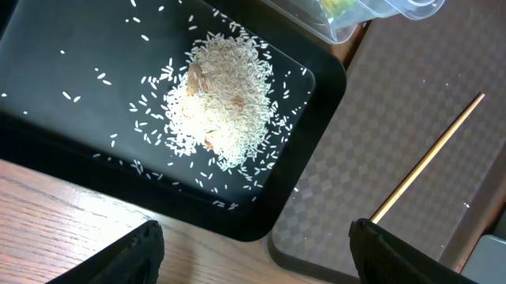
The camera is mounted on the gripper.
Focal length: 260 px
How far to the left or right of where the gripper is pointing is the black tray at (x=53, y=137) in mm? Return JSON. Count right as positive.
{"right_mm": -169}
Is the black tray at (x=53, y=137) still farther away than 50 mm along the line the tool tip is pointing? Return JSON.
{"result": true}
